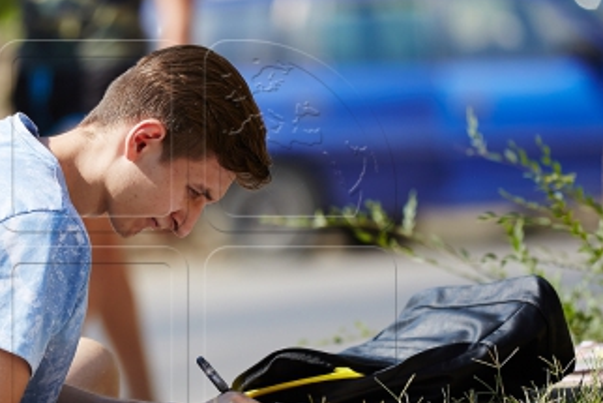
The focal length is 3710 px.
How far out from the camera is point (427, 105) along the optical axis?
24275 mm

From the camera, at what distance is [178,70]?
21.5 ft

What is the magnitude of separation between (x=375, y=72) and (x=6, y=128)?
18.2 metres

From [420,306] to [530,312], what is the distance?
0.58 m

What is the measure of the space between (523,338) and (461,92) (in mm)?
16644

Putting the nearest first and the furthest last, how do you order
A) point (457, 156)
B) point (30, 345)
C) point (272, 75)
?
point (30, 345)
point (272, 75)
point (457, 156)

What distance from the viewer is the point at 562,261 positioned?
32.5 feet

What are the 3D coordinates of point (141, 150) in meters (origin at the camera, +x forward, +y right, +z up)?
(6.51, -0.28, 0.09)

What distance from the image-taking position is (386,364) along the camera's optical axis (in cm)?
767

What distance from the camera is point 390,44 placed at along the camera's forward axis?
974 inches

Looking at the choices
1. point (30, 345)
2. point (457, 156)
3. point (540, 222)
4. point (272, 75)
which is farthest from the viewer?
point (457, 156)

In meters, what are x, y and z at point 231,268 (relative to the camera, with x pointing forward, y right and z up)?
(25.18, -0.48, -0.46)

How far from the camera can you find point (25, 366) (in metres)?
6.23

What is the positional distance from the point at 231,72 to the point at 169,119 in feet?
0.79

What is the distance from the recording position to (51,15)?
12613 millimetres

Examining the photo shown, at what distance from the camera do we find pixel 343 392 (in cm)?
753

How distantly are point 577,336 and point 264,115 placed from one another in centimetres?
296

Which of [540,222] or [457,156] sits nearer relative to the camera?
[540,222]

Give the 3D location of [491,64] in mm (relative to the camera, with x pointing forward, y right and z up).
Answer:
(24431, 1247, 897)

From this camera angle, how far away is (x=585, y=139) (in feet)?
78.5

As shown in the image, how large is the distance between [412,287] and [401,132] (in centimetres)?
537

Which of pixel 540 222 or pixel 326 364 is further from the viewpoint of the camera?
pixel 540 222

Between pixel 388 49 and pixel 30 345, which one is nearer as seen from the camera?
pixel 30 345
